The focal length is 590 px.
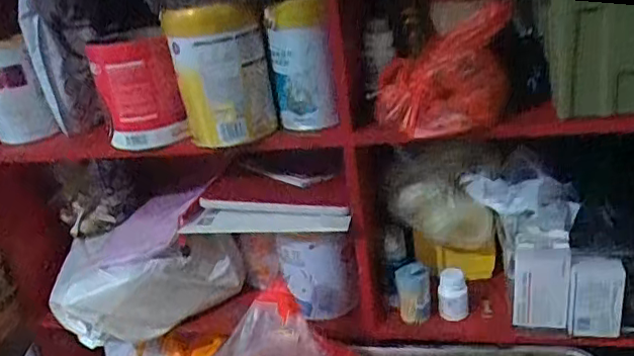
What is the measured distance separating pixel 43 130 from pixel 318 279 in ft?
1.58

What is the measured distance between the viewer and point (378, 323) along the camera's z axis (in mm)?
909

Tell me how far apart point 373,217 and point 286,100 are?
8.05 inches

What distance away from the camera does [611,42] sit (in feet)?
2.31

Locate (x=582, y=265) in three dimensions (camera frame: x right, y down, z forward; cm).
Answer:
(33.8, 11.1, 75.4)

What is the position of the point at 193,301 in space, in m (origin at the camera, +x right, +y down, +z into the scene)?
(-0.195, 0.195, 0.932)

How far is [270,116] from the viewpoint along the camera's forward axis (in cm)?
78.8

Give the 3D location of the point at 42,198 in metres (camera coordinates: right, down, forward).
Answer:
(-0.454, 0.034, 0.980)

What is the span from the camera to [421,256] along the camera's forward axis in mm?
898

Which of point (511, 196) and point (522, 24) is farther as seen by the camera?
point (511, 196)

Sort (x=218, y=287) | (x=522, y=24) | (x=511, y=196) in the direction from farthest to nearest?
(x=218, y=287) → (x=511, y=196) → (x=522, y=24)

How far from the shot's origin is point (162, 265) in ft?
2.80

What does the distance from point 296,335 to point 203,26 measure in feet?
1.35

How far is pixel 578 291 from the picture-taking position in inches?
30.29

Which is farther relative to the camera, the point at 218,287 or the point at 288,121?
the point at 218,287

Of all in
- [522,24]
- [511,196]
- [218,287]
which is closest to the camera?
[522,24]

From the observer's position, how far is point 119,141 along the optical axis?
81.5cm

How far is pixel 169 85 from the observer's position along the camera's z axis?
77.2cm

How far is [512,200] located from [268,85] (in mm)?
363

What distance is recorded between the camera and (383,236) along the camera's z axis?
0.86 metres

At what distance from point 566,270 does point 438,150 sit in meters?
0.23

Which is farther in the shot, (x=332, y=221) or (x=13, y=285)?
(x=13, y=285)

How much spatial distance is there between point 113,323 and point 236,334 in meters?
0.23
